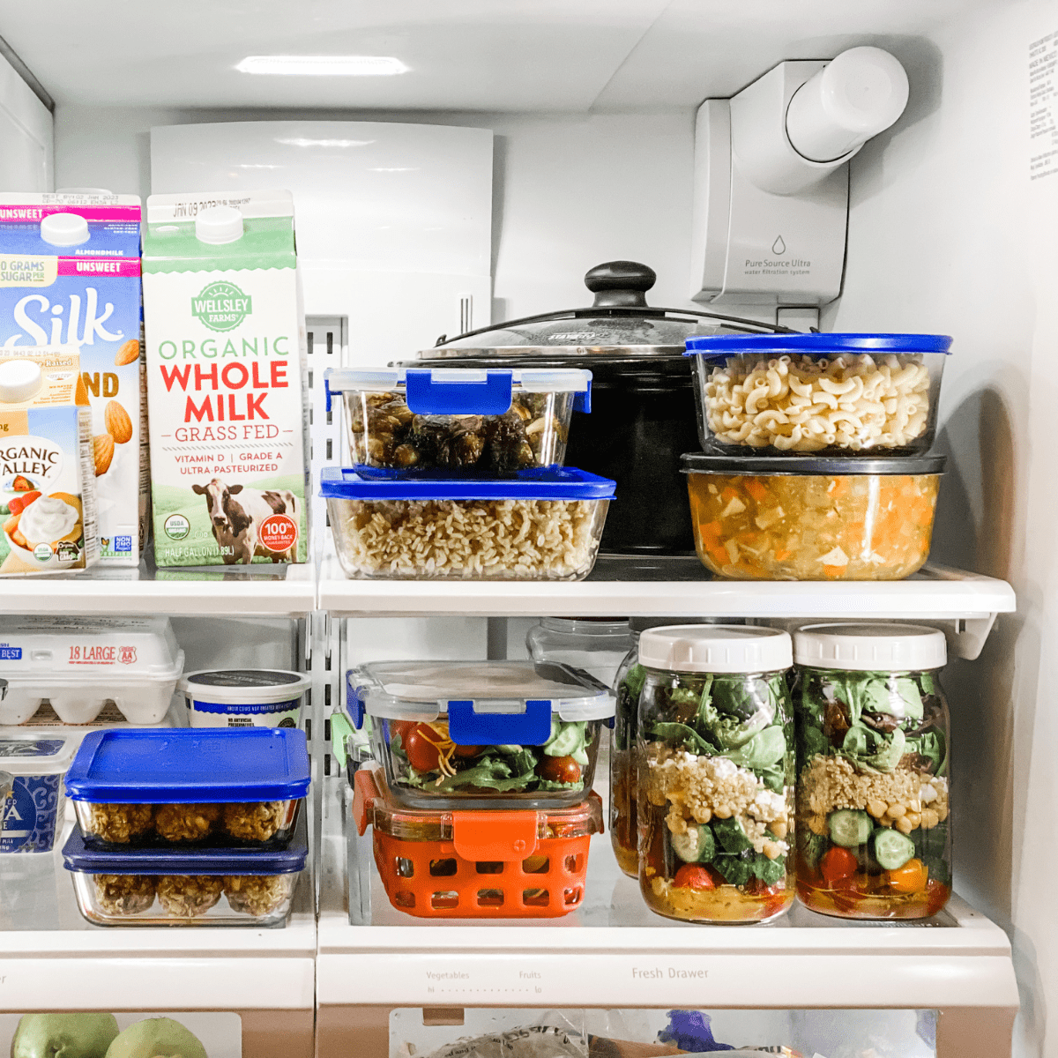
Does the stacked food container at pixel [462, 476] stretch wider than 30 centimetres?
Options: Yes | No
No
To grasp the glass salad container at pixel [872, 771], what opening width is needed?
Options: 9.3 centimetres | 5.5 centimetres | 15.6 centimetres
9.3 centimetres
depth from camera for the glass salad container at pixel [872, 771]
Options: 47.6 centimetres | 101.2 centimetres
101.2 centimetres
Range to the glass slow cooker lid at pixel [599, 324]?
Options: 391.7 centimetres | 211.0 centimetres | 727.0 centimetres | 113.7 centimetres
113.7 centimetres
